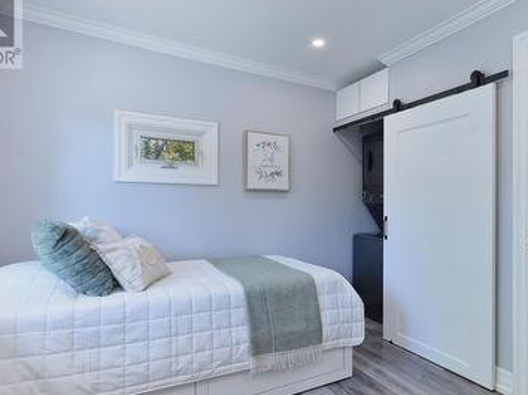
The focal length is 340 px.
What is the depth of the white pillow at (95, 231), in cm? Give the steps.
Opposite edges: (72, 221), (115, 243)
Physical size ≈ 28.6 cm
Size in pixels = sqrt((115 - 72)^2 + (243 - 221)^2) = 48 px
Distance = focal length * physical size / size in pixels = 340 * 28.6 / 48 = 202.6 cm
